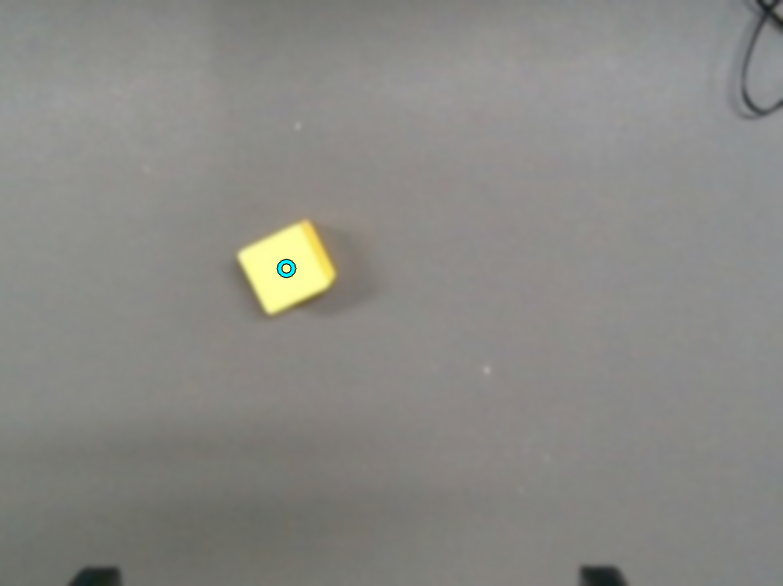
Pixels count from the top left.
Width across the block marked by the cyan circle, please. About 59mm
